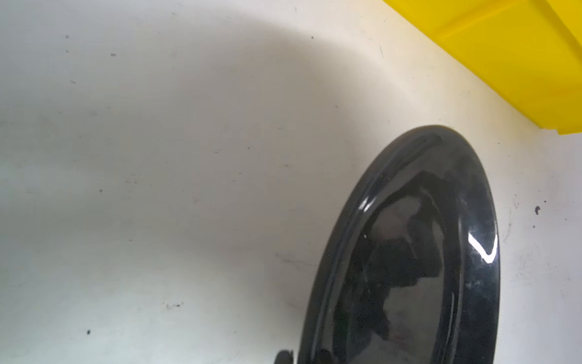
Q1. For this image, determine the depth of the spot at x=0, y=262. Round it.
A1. 12 centimeters

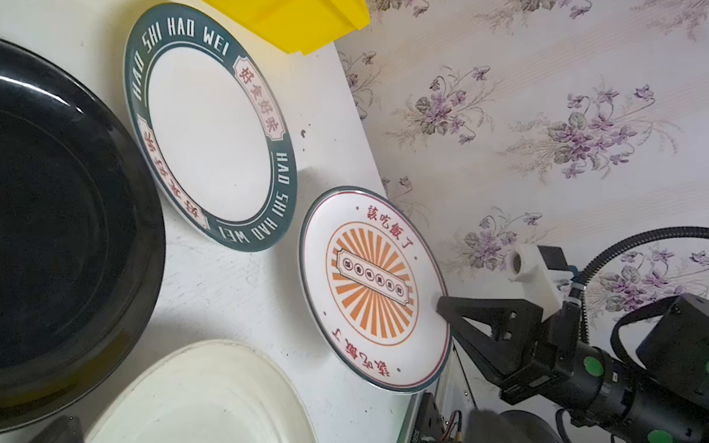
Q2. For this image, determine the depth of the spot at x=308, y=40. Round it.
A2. 44 centimeters

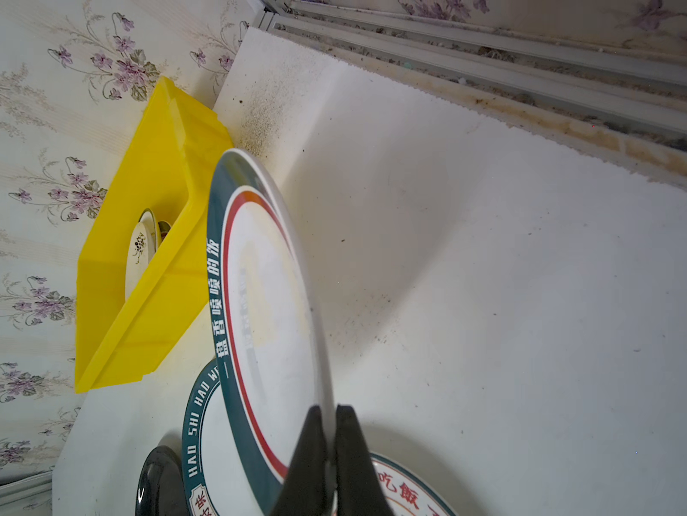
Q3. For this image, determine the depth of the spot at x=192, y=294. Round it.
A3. 36 centimeters

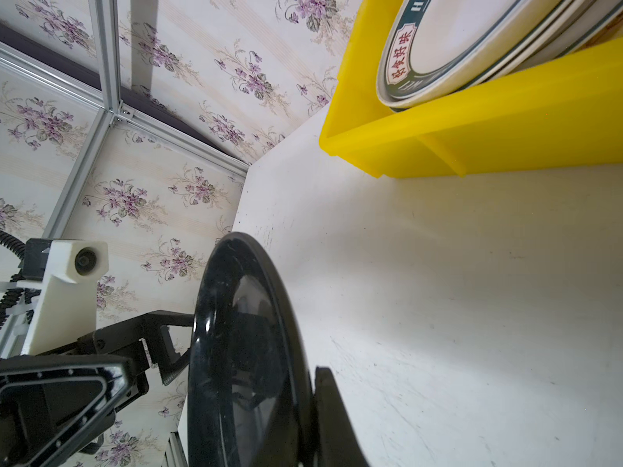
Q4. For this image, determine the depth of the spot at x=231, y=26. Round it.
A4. 47 centimeters

